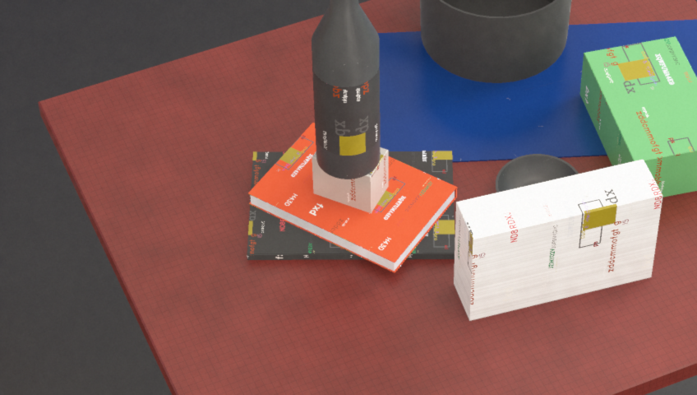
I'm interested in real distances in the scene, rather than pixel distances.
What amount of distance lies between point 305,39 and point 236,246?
37.3cm

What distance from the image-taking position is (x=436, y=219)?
240.1cm

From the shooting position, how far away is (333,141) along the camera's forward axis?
2294 mm

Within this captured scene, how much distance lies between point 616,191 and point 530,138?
0.275m

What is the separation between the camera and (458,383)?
2249 mm

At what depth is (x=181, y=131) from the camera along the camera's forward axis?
2.529m

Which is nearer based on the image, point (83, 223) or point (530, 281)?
point (530, 281)

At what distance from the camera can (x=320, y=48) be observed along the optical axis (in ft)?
7.232

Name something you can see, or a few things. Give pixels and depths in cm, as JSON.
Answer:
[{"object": "book", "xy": [349, 225], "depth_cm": 237.3}]

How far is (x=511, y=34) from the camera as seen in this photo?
2511 mm

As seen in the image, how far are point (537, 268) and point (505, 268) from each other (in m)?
0.043

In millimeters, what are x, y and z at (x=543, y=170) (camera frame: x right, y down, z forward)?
(241, -33, 2453)

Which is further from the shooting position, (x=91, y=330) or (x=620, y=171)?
(x=91, y=330)

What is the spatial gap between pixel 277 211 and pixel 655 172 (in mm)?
458

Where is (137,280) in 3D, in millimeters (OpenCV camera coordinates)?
(-250, 98, 2362)

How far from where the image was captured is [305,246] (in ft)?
7.798

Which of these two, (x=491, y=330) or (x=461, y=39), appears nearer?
(x=491, y=330)

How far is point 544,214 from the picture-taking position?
222.8 cm
